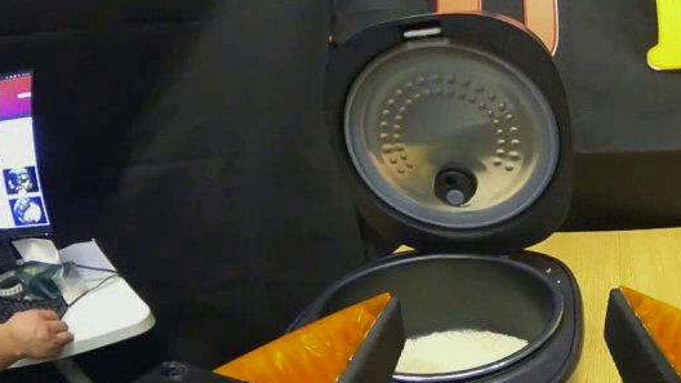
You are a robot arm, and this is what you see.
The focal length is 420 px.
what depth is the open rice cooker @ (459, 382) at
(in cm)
21.2 centimetres
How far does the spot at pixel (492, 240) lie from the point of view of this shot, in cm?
36.4 centimetres
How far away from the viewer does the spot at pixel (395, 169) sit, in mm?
391 millimetres
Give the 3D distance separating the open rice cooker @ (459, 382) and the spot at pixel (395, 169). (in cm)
23.6 centimetres
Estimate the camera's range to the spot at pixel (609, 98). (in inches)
23.1 inches
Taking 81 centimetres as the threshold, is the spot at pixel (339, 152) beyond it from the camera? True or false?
false
